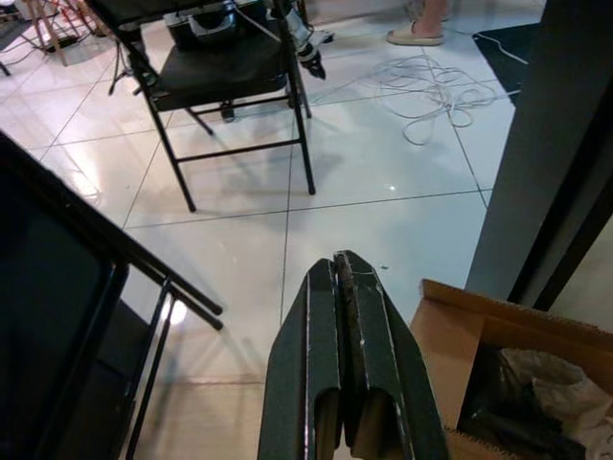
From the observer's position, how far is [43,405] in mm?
553

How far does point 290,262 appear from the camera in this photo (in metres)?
1.048

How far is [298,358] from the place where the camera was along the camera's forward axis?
70mm

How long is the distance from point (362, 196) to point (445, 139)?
1.125 feet

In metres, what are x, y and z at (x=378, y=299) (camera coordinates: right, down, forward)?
(0.014, 0.014, 0.081)

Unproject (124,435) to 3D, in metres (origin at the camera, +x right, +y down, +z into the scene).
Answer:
(-0.379, 0.418, 0.791)

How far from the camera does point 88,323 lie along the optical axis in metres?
0.653

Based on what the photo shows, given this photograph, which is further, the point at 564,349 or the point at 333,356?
the point at 564,349

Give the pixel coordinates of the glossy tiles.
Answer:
(383,240)

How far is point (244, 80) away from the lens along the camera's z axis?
0.962 m

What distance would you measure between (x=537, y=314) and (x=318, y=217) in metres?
0.738

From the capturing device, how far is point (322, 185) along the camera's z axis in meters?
1.213

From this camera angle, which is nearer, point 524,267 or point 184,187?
point 524,267

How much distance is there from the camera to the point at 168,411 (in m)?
0.854

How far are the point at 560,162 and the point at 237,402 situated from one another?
74.9 cm

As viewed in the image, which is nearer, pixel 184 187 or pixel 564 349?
pixel 564 349

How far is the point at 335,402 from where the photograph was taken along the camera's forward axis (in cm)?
6.5

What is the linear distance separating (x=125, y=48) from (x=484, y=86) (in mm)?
1129
